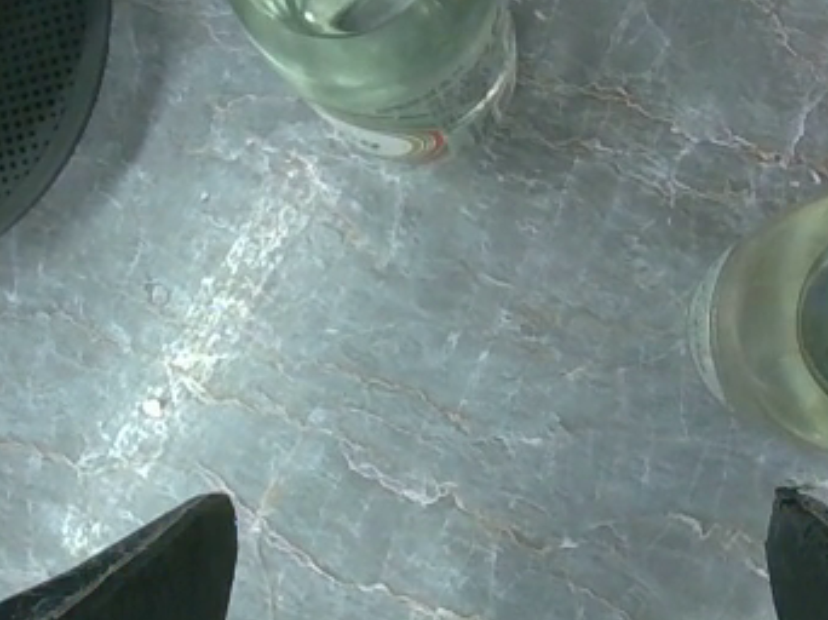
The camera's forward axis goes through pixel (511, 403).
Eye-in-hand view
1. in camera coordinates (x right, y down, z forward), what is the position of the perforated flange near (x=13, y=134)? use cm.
[-17.7, -9.5, 33.3]
